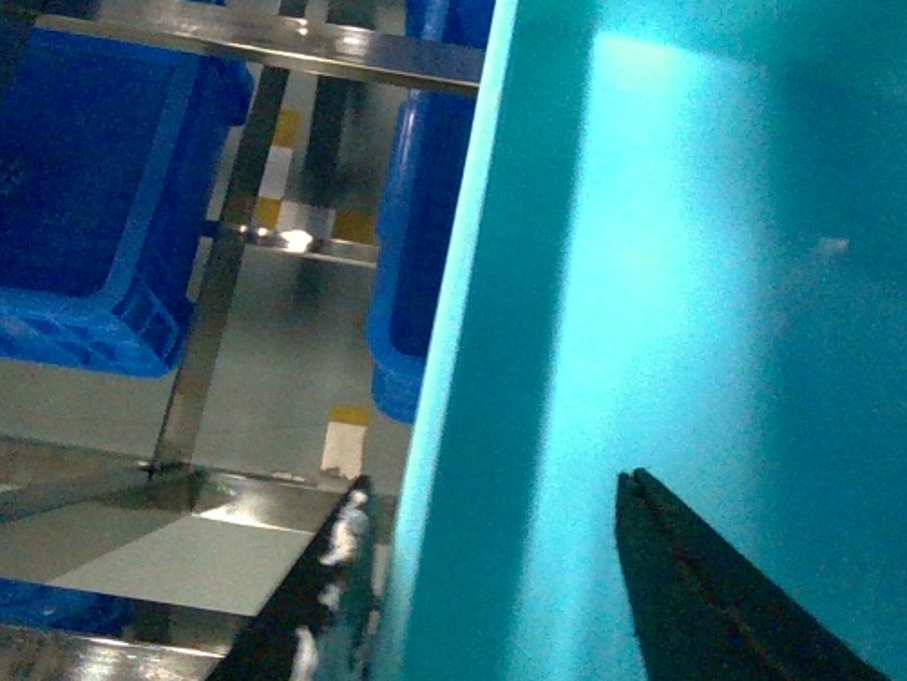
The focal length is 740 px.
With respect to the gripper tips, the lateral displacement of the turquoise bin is 3 inches right.
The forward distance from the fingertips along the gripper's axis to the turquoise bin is 5 inches.
